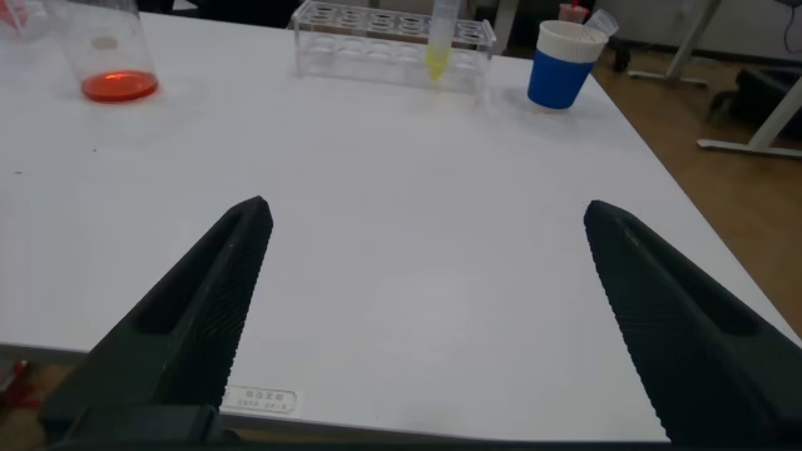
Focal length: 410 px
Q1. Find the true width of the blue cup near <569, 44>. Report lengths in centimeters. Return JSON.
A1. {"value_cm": 6}

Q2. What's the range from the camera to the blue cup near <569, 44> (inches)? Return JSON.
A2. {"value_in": 17}

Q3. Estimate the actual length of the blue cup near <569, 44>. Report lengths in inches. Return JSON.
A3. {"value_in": 4}

